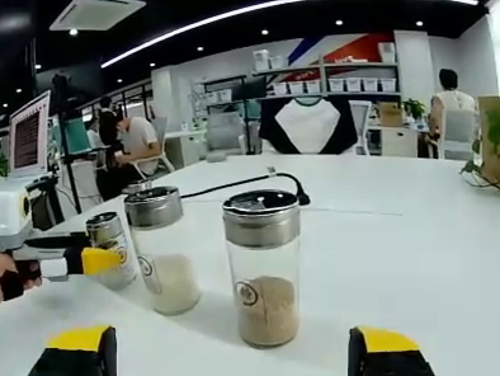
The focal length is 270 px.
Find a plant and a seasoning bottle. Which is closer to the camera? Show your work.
Plant: pixel (414, 108), depth ~ 230.3 cm
Seasoning bottle: pixel (262, 217), depth ~ 16.3 cm
Compare the depths: 16.3 < 230.3
Answer: seasoning bottle
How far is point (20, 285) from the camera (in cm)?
23.2
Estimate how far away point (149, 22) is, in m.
3.382
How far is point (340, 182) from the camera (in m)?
0.622
